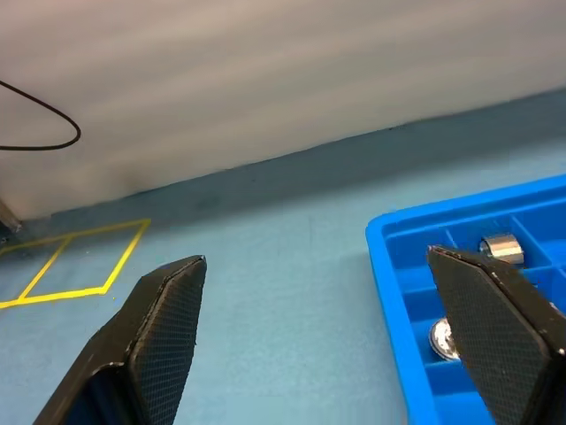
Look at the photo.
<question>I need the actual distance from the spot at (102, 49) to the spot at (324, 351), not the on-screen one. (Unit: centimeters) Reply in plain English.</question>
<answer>Going straight from the spot at (102, 49) to the spot at (324, 351) covers 47.4 centimeters.</answer>
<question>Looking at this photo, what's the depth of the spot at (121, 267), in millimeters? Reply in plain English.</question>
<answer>The spot at (121, 267) appears at a camera distance of 460 millimeters.</answer>
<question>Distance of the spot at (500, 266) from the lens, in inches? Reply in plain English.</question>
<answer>The spot at (500, 266) lies at roughly 3.1 inches from the camera.</answer>
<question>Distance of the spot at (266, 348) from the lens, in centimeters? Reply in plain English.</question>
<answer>The spot at (266, 348) is at a depth of 30.3 centimeters.</answer>
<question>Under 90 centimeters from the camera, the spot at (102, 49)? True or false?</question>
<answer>True.</answer>
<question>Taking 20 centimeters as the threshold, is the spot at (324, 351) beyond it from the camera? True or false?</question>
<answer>True.</answer>
